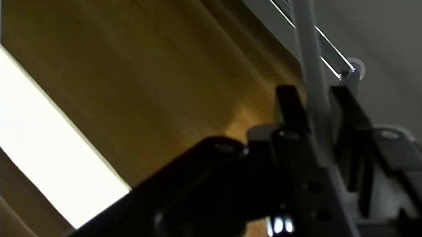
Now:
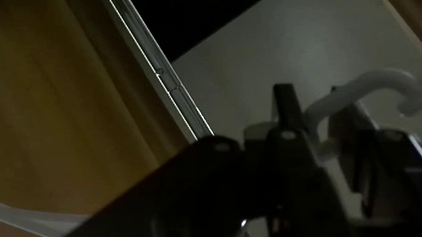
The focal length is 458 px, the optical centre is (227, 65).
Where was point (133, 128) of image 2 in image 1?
[223, 35]
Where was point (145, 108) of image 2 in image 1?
[230, 14]
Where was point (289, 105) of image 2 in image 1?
on the gripper
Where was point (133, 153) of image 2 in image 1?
[227, 58]
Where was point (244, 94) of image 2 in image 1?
out of view
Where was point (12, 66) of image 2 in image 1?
out of view
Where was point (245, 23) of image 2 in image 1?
out of view
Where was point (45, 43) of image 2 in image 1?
out of view
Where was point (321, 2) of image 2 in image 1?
out of view
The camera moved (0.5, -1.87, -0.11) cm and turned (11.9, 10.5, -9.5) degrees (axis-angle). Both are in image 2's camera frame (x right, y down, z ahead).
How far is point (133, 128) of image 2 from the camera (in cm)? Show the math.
Same point in image 1: (223, 35)
Lens distortion: small
With the camera's turn undone = (223, 35) rotated by (-11.9, -10.5, 9.5) degrees = (135, 123)
Shift in y = 123 - 128 = -5 px, too small to triangulate
Estimated depth ≈ 159.5 cm
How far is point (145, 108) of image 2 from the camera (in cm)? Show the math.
Same point in image 1: (230, 14)
Lens distortion: small
With the camera's turn undone = (230, 14) rotated by (-11.9, -10.5, 9.5) degrees = (146, 103)
Shift in y = 103 - 108 = -5 px, too small to triangulate
Estimated depth ≈ 180.0 cm
